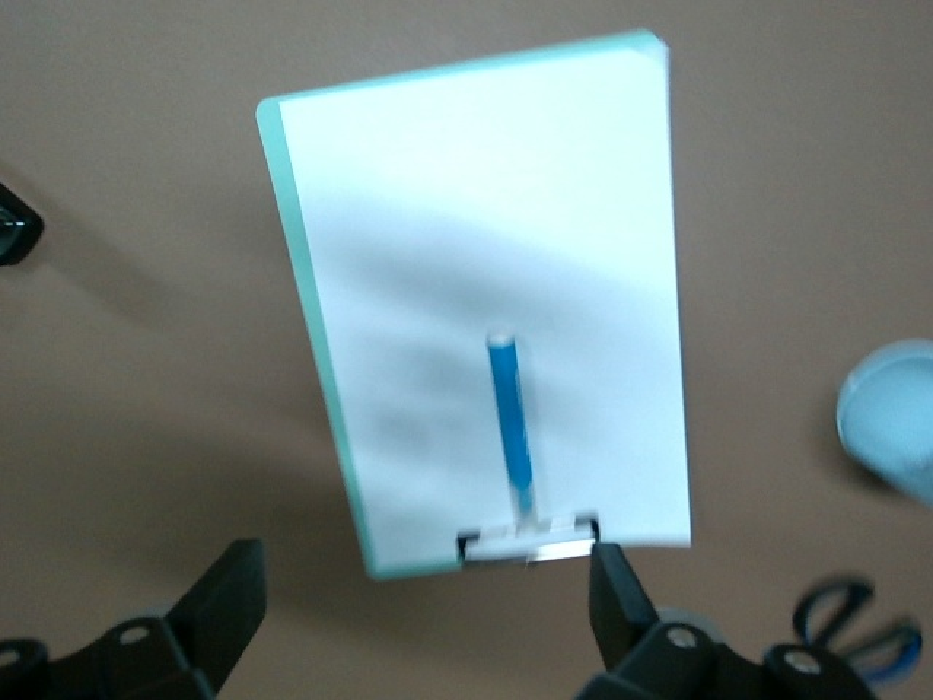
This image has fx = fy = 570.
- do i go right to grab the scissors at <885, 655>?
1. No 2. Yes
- 2
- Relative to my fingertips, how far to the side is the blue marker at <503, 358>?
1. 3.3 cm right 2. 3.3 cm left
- 1
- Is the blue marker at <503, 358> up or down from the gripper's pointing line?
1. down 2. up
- 2
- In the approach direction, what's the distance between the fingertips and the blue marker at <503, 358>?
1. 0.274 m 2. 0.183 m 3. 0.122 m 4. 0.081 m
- 2
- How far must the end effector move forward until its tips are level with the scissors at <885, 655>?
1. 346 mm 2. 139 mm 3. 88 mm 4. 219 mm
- 4
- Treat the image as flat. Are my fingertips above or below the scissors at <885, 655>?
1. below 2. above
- 2
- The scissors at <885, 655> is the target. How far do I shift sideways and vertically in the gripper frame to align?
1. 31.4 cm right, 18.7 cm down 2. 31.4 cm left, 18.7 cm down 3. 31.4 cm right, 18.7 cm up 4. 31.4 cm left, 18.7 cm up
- 1
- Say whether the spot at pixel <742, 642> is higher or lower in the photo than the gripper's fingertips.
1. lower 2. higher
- 1
